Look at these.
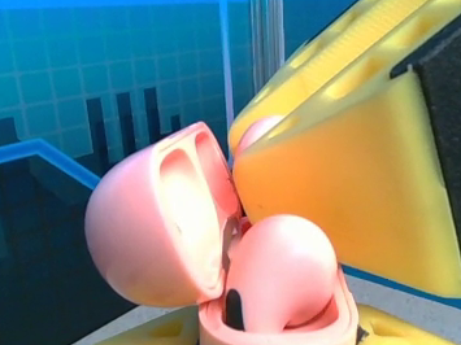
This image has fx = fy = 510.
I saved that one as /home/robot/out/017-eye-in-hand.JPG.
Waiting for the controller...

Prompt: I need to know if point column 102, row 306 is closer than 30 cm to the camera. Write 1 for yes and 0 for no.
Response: 0

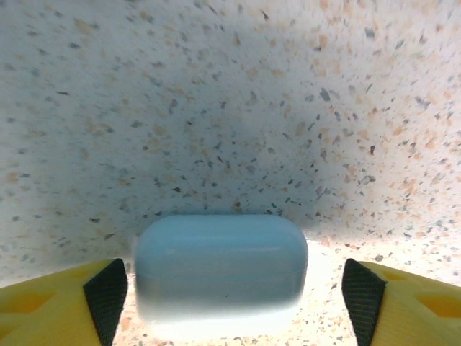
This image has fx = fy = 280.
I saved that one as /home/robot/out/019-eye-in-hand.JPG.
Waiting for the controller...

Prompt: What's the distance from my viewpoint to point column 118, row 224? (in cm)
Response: Roughly 10.1 cm.

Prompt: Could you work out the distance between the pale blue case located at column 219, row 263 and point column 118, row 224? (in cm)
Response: Roughly 4.0 cm.

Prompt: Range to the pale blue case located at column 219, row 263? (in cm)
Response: Roughly 8.9 cm.

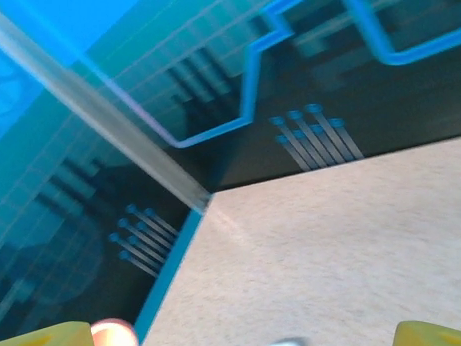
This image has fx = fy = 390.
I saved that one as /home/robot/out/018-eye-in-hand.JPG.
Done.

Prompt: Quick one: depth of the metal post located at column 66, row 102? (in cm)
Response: Roughly 79.5 cm.

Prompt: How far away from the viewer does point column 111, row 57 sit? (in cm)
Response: Roughly 71.4 cm.

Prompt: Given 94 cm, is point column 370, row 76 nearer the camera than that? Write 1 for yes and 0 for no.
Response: 1

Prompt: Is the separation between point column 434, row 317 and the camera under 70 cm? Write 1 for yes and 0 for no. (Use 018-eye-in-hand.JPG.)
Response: 1

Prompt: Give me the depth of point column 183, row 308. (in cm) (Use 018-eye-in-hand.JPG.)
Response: Roughly 71.4 cm.

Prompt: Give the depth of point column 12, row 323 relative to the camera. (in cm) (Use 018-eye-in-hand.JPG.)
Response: Roughly 66.0 cm.

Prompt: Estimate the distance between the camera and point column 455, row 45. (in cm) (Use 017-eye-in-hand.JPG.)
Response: Roughly 6.1 cm.

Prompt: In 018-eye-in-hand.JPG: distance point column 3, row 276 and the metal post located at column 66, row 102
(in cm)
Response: Roughly 35.0 cm.

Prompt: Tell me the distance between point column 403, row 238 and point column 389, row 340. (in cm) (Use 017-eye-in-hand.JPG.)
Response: Roughly 1.5 cm.

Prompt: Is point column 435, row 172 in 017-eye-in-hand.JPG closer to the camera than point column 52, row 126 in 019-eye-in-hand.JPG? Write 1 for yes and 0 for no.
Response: 1

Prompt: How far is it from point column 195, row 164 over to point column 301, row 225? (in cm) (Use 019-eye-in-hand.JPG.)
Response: Roughly 4.8 cm.

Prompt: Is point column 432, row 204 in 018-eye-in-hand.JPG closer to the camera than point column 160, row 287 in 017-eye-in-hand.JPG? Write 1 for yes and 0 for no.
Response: 0

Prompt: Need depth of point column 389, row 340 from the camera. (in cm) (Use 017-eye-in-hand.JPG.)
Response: Roughly 7.1 cm.

